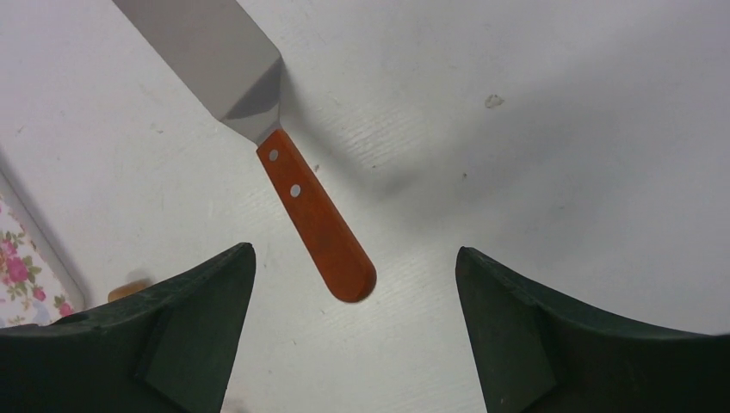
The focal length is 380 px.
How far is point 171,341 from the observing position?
8.3cm

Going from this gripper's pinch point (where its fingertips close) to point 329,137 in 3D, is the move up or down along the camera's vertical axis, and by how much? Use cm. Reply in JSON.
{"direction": "up", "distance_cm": 6.8}

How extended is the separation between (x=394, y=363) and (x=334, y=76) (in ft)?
0.735

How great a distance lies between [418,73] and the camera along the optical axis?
10.02 inches

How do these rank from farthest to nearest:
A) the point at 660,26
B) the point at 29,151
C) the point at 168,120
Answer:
the point at 29,151, the point at 168,120, the point at 660,26

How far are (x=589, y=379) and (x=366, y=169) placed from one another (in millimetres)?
219

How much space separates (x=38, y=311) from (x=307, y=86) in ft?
1.103

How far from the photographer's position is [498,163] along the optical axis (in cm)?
25.5

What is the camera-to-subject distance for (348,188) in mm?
278

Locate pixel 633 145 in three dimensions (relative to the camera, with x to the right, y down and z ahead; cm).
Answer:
(17.4, -3.9, 23.8)

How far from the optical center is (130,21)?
0.936 ft

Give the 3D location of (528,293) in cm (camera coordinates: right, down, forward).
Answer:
(4.1, 2.2, 9.2)

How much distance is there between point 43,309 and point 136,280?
4.27 inches

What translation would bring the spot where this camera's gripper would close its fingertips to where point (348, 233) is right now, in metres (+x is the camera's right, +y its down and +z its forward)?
(-0.004, -0.004, 0.048)

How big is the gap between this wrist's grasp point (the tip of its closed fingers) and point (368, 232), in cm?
13.2

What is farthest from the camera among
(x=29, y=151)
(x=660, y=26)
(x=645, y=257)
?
(x=29, y=151)

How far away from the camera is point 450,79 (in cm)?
25.1

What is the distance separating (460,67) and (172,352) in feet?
0.769

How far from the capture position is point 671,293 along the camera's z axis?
249mm

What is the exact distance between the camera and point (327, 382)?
310 millimetres

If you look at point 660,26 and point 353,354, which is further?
point 353,354

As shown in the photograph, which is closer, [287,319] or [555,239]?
[555,239]

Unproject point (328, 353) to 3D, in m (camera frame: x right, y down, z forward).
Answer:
(-0.028, 0.121, 0.305)

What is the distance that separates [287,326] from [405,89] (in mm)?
208

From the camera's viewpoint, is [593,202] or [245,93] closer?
[593,202]

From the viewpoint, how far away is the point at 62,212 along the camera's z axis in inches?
12.93

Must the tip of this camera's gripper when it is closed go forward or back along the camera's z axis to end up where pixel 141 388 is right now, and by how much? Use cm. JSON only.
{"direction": "back", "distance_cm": 7.7}
